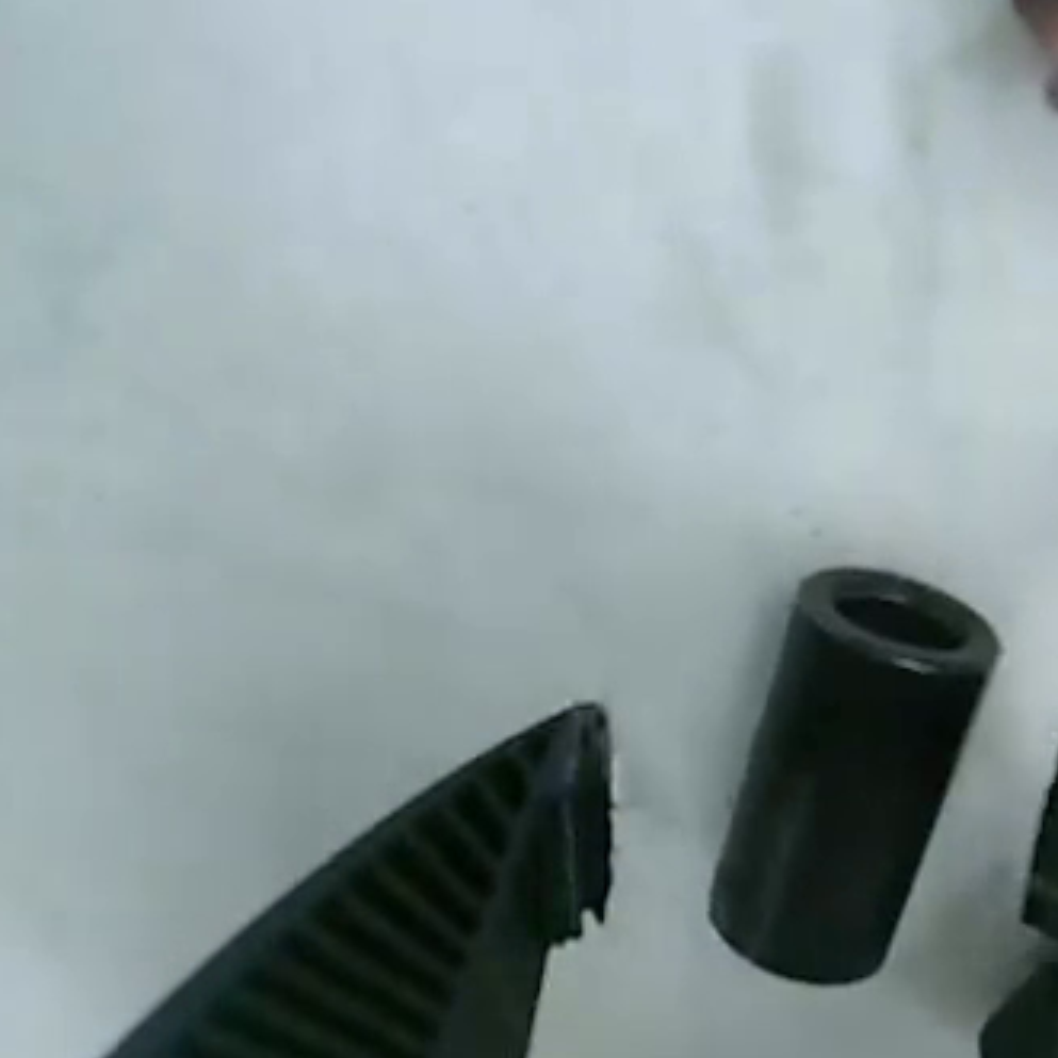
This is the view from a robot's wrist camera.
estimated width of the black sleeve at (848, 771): 0.020 m
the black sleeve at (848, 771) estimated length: 0.043 m
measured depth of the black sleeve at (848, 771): 0.139 m
